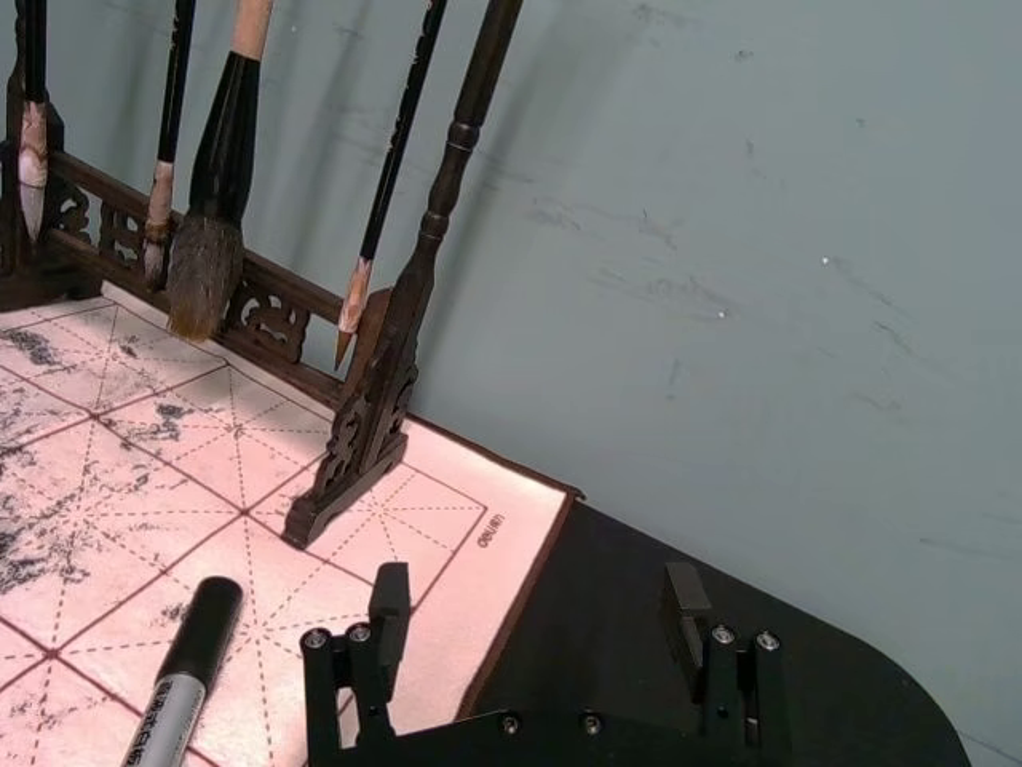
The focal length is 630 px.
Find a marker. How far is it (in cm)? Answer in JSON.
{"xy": [186, 678], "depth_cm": 22.0}
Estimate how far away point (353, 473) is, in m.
0.335
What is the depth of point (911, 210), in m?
0.331
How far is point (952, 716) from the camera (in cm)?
41.5
